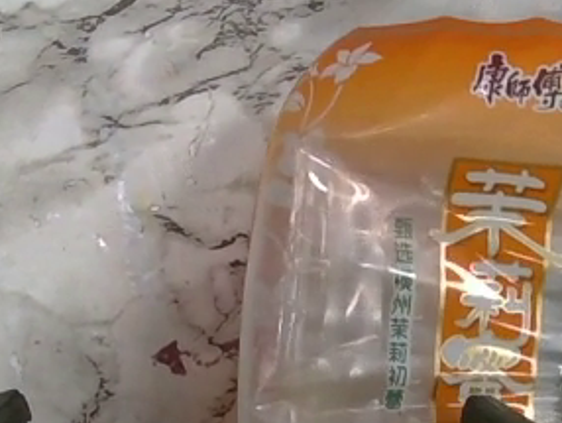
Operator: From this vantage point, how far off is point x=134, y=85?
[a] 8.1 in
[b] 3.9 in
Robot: [a] 8.1 in
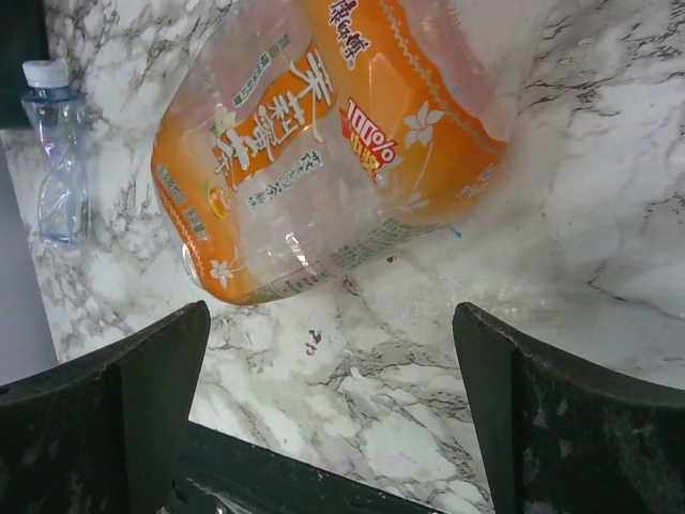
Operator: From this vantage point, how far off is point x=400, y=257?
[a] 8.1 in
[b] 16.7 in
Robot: [a] 8.1 in
